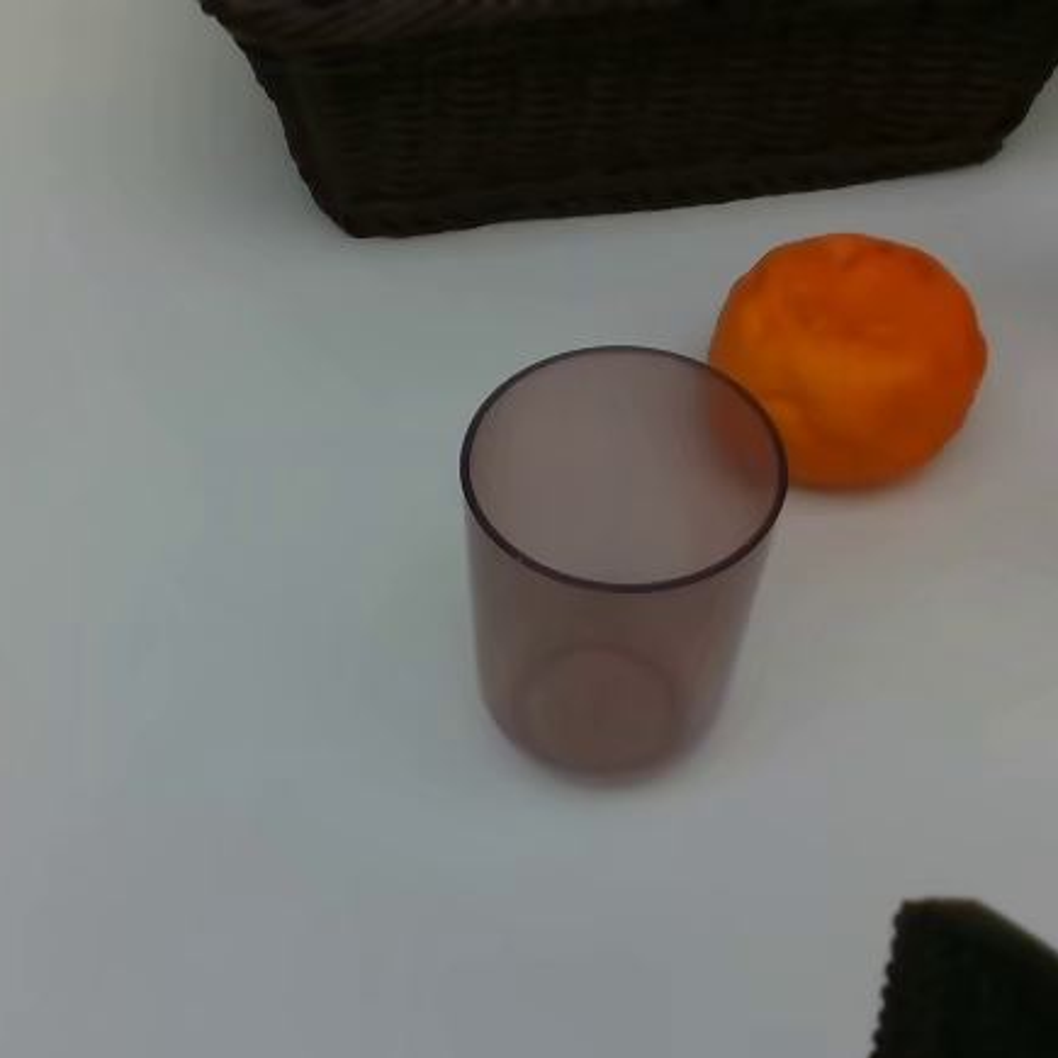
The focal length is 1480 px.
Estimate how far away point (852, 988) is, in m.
0.360
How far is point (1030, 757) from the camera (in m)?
0.392
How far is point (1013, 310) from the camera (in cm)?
48.1
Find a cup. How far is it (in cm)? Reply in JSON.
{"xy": [626, 560], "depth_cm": 39.3}
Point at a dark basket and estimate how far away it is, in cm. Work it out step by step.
Position in the image: (653, 110)
Opposite edges: (280, 119), (1022, 119)
Span in pixels = 1022 − 280 = 742 px
Real span ≈ 24.7 cm
Depth = focal length × real span ÷ span in pixels = 1480 × 24.7 ÷ 742 = 49.3 cm
